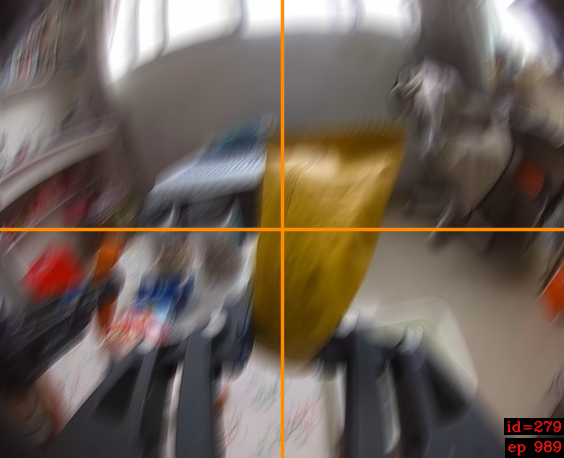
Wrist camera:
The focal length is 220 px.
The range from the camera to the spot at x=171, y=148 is 1.18 m.
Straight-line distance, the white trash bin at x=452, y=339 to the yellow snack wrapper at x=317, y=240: 0.39 m.
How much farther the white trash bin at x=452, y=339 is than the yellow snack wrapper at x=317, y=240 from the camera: 0.19 m.
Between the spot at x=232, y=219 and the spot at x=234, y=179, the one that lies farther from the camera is the spot at x=234, y=179.
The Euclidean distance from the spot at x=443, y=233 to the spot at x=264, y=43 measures 1.39 m.
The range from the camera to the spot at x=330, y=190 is 0.06 m.
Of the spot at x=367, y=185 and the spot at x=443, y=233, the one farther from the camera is the spot at x=443, y=233.
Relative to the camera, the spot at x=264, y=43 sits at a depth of 0.85 m.
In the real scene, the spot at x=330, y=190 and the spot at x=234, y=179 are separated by 0.64 m, point to point.
